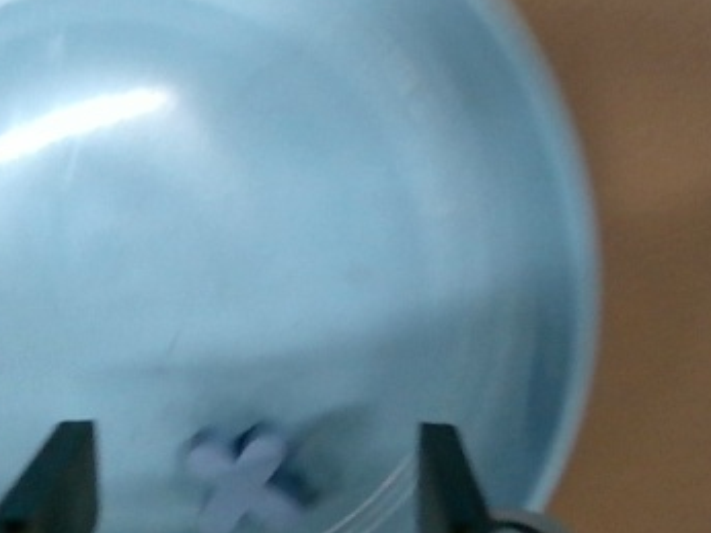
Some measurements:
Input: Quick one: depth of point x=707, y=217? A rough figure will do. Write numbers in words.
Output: eighteen centimetres
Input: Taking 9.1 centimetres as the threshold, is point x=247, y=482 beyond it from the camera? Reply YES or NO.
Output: YES
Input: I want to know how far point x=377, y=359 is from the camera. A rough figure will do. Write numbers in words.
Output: eighteen centimetres
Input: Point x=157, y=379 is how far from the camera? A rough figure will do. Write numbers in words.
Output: nineteen centimetres
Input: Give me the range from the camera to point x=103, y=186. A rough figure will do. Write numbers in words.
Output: seventeen centimetres
